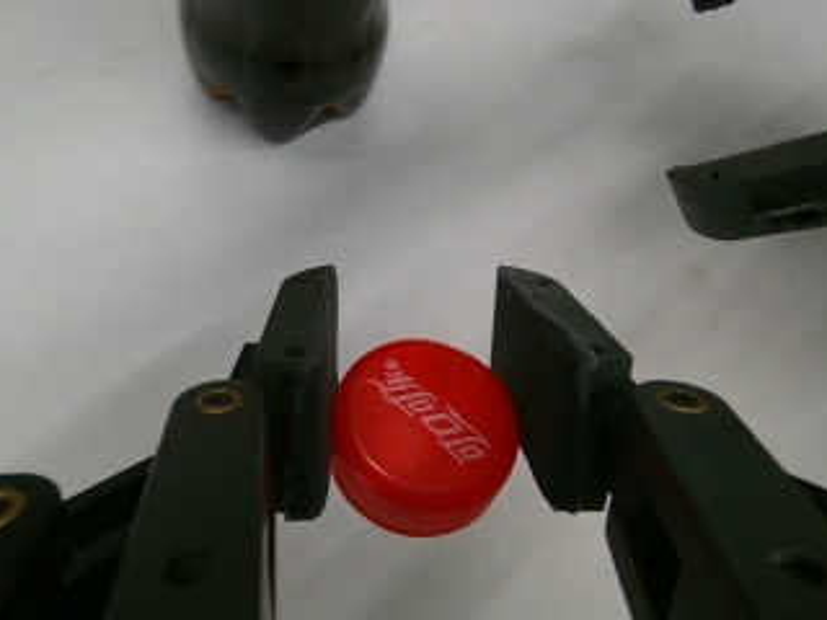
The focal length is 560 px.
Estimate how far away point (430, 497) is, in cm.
7.4
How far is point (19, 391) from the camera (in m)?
0.137
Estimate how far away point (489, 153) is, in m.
0.197
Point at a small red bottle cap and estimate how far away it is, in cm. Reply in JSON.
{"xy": [425, 427], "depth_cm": 7.9}
